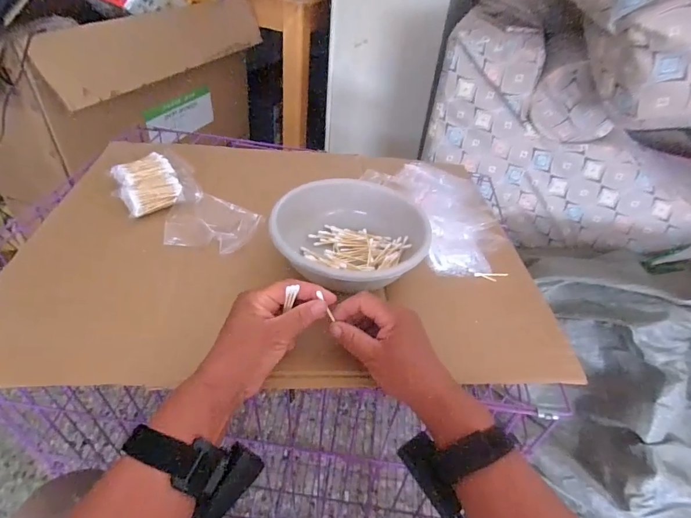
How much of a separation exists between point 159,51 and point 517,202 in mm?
944

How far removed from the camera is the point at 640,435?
2.288 feet

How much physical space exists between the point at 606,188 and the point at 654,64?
321mm

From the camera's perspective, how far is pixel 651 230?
34.52 inches

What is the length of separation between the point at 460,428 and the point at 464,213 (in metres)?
0.352

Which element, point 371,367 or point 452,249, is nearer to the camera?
point 371,367

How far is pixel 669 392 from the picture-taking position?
2.270 feet

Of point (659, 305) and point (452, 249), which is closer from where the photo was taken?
point (452, 249)

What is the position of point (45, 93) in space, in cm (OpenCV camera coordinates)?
(-59.2, -32.6, 77.2)

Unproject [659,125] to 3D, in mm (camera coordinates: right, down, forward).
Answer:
(512, -218, 640)

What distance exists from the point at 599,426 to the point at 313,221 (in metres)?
0.690

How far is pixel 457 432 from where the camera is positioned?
32.9cm

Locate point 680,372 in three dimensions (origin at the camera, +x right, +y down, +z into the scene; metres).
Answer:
(0.588, 0.199, 0.688)

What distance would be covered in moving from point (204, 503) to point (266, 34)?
1.395 m

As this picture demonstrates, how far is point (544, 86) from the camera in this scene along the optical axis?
2.533 feet

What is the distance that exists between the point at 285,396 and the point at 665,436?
0.762m

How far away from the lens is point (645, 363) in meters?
0.701

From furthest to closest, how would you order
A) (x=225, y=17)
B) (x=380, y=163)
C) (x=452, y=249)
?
(x=225, y=17) > (x=380, y=163) > (x=452, y=249)

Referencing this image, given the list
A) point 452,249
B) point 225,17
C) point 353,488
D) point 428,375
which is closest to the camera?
point 428,375

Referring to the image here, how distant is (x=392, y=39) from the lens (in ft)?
3.555

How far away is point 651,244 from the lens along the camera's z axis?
89.5cm

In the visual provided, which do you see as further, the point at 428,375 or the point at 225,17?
the point at 225,17

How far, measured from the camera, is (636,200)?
0.847 meters
